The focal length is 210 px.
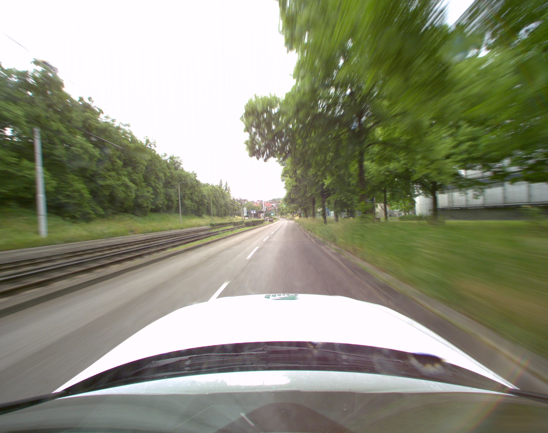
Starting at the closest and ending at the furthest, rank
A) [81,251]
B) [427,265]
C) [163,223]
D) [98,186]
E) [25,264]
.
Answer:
[427,265] < [25,264] < [81,251] < [98,186] < [163,223]

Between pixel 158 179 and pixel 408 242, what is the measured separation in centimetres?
5291

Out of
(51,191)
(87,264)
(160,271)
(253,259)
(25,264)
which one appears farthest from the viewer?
(51,191)

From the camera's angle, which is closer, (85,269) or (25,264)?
(85,269)

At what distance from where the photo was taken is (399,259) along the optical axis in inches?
170

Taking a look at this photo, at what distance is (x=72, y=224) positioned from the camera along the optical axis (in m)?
25.3

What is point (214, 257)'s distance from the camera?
8641 millimetres

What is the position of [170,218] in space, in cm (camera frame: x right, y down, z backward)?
(-2446, 55, -4996)

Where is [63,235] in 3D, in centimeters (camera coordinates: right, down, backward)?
(-2096, 188, -2124)

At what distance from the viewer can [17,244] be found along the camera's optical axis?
16891mm

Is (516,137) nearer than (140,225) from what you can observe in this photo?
Yes

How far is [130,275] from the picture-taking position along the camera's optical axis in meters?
5.95

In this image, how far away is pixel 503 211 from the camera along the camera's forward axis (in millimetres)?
25351

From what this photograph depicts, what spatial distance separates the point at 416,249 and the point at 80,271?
10664 millimetres

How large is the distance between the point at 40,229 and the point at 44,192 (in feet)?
12.7

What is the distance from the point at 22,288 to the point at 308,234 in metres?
15.3

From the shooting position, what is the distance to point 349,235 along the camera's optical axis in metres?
7.11

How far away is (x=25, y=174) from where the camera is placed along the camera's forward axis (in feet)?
64.4

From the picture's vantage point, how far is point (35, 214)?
2273 centimetres

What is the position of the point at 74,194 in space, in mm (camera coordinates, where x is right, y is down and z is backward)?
(-23204, -2496, -24716)

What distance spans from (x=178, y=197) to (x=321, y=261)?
4970cm

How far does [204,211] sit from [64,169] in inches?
2063

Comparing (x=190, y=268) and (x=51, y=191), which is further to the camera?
(x=51, y=191)
